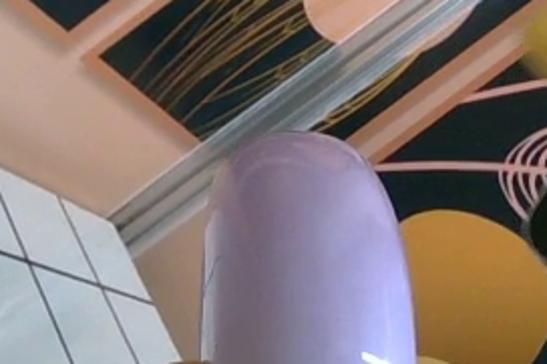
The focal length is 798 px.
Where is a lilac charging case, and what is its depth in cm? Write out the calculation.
Pixel: (302, 292)
Endpoints: (201, 358), (417, 358)
Size in pixels = 417 - 201 = 216 px
Actual size ~ 2.0 cm
Distance from the camera = focal length * actual size / size in pixels = 798 * 2.0 / 216 = 7.4 cm
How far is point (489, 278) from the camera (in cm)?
73.1
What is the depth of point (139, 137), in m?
0.77
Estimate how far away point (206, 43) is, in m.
0.71
